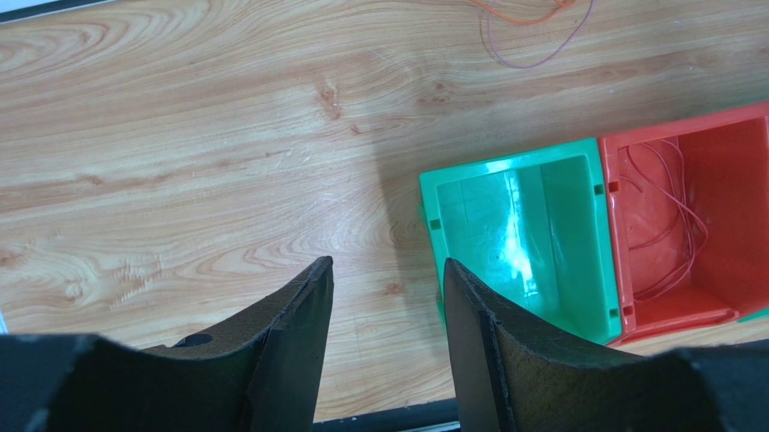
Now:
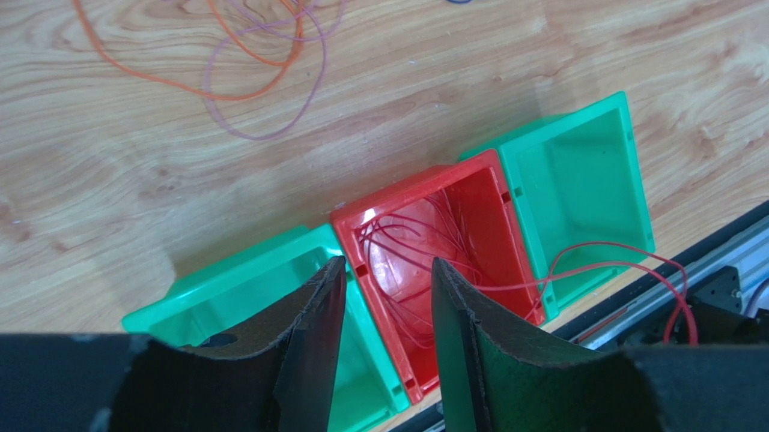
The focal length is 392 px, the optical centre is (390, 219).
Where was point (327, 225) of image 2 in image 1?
[592, 139]
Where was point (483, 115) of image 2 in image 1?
[740, 85]
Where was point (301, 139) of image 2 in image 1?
[555, 79]
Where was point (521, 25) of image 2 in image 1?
out of view
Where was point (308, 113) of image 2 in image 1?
[567, 56]
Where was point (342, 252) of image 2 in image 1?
[601, 165]
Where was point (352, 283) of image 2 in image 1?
[598, 198]
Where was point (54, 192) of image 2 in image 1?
[363, 87]
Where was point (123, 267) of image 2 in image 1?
[391, 156]
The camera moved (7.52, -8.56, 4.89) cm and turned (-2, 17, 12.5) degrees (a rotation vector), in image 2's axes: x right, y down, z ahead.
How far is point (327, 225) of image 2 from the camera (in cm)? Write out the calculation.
Match in image 1: (592, 139)
Lens distortion: small
With the camera's turn undone = (592, 139) rotated by (2, -17, -12.5) degrees = (442, 106)
Shift in y = 106 - 225 = -119 px
Pixels from centre = 106 - 219 = -113 px
Depth = (focal length × move down - pixels from centre × move ahead) / shift = (392 × (-8.56) - (-113) × 4.89) / (-119) = (-3355.52 - (-552.57)) / (-119) = -2802.95 / (-119) = 23.6 cm
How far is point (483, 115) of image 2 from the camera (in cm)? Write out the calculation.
Match in image 1: (740, 85)
Lens distortion: small
With the camera's turn undone = (740, 85) rotated by (2, -17, -12.5) degrees = (544, 44)
Shift in y = 44 - 115 = -71 px
Pixels from centre = 44 - 219 = -175 px
Depth = (focal length × move down - pixels from centre × move ahead) / shift = (392 × (-8.56) - (-175) × 4.89) / (-71) = (-3355.52 - (-855.75)) / (-71) = -2499.77 / (-71) = 35.2 cm
